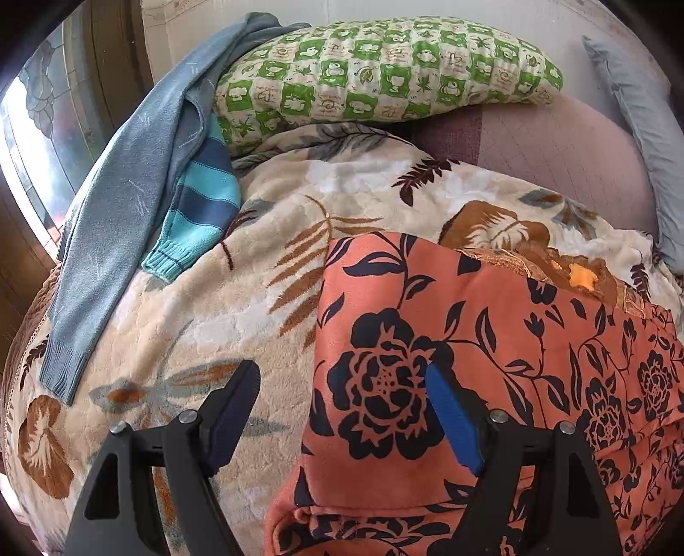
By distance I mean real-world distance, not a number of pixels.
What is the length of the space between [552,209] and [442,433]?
0.341m

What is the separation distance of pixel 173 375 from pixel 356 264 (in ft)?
0.490

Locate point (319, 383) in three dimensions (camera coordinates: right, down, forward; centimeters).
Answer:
(-1.1, 4.7, 13.1)

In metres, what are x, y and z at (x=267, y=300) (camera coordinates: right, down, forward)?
(-0.054, 0.005, 0.190)

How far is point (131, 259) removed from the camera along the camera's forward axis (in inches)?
8.65

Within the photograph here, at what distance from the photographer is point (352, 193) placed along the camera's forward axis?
0.272 metres

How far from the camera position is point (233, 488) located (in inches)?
4.25

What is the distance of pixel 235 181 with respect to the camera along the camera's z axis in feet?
0.881

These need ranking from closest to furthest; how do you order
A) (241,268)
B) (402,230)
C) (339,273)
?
(339,273), (241,268), (402,230)

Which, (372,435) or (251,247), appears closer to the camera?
(372,435)

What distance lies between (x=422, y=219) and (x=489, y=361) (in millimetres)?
162

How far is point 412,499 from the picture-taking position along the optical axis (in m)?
0.094

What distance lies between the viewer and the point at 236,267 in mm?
209

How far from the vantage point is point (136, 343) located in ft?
0.540

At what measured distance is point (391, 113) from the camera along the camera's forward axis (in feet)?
0.898

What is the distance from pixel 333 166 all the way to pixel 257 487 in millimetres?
316

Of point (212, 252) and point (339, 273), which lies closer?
point (339, 273)
